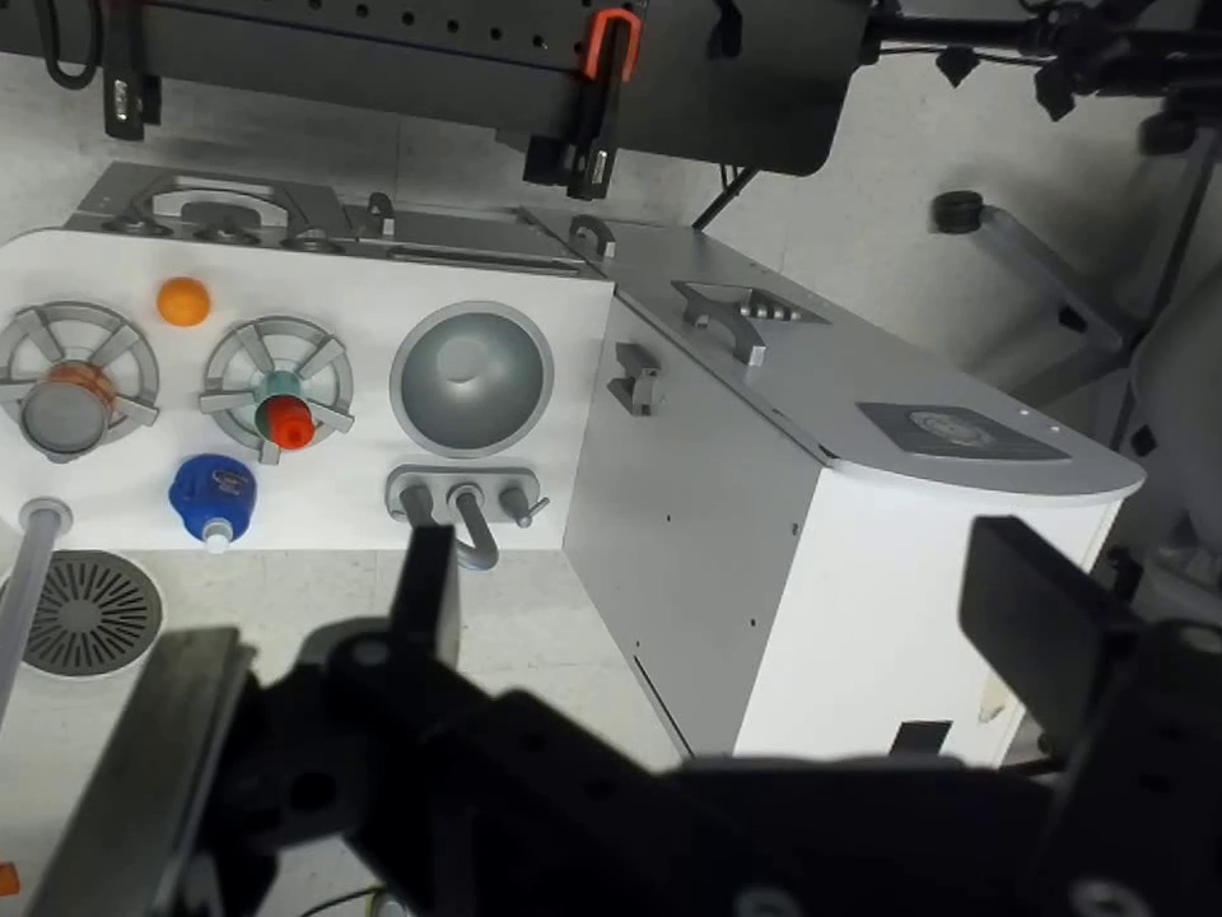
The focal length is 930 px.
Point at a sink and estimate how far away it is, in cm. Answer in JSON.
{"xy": [472, 381], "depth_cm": 92.4}
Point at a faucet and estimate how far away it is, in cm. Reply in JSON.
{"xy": [475, 526], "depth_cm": 88.8}
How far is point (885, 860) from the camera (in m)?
0.084
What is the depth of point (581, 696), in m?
1.740
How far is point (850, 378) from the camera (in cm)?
74.5
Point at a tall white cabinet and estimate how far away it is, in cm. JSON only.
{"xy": [682, 510], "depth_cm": 75.3}
